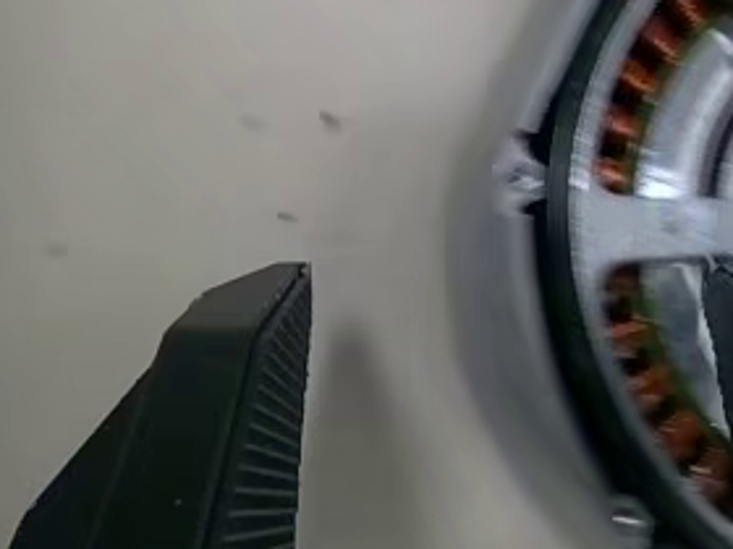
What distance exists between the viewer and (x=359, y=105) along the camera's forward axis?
12.4 cm

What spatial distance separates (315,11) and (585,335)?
0.164 feet

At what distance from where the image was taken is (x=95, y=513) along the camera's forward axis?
67 millimetres

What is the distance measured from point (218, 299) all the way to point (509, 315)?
0.042 m

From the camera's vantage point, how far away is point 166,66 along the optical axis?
119 millimetres

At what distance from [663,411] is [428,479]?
28 mm

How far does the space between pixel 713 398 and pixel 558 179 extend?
0.029 m

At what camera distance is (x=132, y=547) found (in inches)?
2.53

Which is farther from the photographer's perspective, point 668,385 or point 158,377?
point 668,385

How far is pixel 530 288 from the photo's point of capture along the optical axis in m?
0.123

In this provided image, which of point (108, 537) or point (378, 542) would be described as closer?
point (108, 537)

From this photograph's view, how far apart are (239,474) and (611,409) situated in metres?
0.054

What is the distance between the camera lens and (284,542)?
0.282 ft

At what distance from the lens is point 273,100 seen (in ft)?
0.399

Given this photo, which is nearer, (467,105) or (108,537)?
(108,537)

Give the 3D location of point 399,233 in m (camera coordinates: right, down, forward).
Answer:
(0.004, -0.005, 0.124)

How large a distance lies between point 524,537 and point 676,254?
1.49 inches

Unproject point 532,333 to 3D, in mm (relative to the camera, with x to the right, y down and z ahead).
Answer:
(20, 7, 124)

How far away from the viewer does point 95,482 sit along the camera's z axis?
2.72 inches

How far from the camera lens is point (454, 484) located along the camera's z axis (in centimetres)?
12.3

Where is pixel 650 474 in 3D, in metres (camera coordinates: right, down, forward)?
(0.030, 0.021, 0.110)
